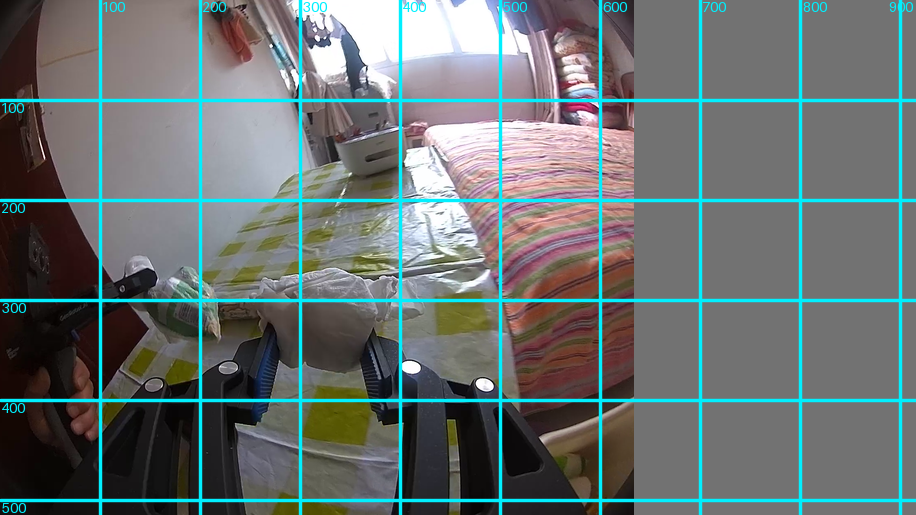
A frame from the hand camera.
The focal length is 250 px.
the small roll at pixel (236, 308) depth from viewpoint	32cm
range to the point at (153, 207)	61cm
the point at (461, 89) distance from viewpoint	178cm
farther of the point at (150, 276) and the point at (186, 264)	The point at (186, 264)
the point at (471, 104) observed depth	183cm
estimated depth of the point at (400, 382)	7cm
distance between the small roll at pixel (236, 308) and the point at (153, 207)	51cm
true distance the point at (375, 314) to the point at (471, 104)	278cm
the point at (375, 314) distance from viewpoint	10cm
